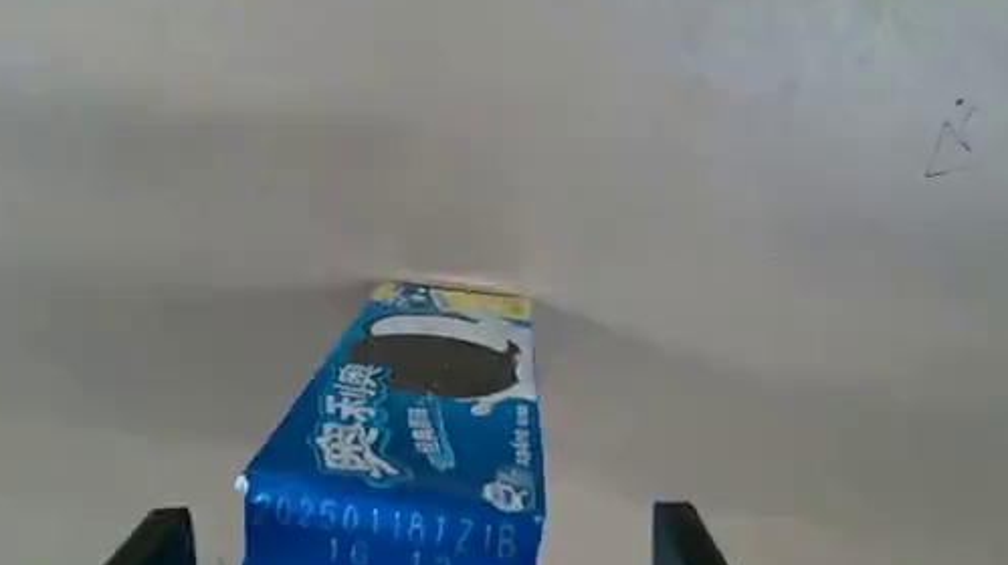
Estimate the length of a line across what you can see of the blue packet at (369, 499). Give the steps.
True span ≈ 6.1 cm
Edge pixels: (243, 498), (546, 501)
Span in pixels = √((546 - 243)² + (501 - 498)²) = 303 px
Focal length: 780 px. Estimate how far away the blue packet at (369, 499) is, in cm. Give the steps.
Distance = focal length · true span / span in pixels = 780 · 6.1 / 303 = 15.7 cm
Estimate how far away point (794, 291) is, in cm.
31.4
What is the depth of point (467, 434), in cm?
18.7
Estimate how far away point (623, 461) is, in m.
0.331
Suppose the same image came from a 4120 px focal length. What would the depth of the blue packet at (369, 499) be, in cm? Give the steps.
Distance = focal length · true span / span in pixels = 4120 · 6.1 / 303 = 82.9 cm
